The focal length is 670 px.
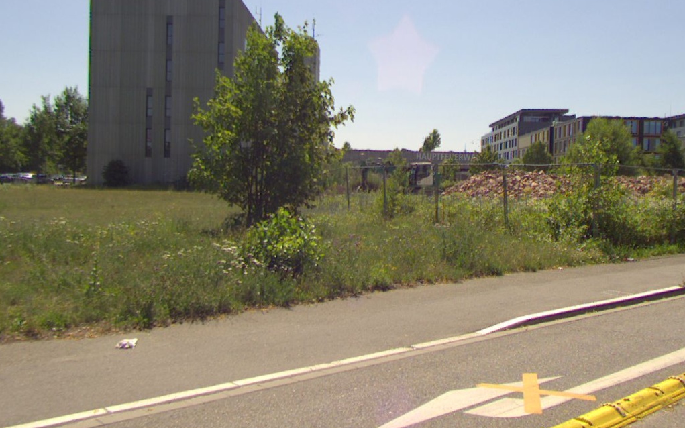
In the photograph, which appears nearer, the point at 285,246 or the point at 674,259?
the point at 285,246

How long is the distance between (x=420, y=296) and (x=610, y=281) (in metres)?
3.64

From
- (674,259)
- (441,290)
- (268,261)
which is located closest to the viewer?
(268,261)

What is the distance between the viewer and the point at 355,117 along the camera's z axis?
54.4ft

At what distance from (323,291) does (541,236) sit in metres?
8.89

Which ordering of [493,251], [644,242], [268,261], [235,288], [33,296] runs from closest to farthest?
[33,296]
[235,288]
[268,261]
[493,251]
[644,242]

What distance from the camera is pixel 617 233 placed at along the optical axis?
1461 cm

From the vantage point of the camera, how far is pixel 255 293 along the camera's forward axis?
8090 millimetres

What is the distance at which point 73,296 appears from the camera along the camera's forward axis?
7.46m

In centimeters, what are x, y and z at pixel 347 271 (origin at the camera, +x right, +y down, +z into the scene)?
(8, 74, 911)

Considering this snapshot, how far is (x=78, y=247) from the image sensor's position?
11.3 metres

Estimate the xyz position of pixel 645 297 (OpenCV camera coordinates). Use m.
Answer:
(4.27, 1.13, 9.37)

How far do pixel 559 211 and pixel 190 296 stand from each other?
33.6ft

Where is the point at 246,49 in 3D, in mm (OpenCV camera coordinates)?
(-2409, -3964, 16573)

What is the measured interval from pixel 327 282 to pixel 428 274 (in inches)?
79.6

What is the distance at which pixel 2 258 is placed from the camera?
1021 cm

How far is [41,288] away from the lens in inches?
318

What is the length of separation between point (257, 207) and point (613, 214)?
26.9ft

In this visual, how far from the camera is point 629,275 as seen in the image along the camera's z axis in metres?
11.3

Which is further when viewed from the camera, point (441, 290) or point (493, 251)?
point (493, 251)

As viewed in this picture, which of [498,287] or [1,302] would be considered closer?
[1,302]

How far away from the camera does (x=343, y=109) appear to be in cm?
1650

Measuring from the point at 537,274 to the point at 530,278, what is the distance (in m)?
0.57
